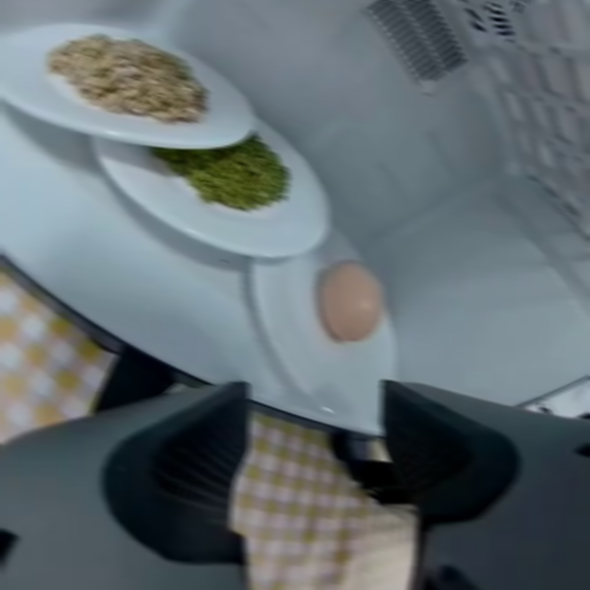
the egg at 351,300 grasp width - 4.2 centimeters
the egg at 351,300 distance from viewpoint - 14.8 centimeters
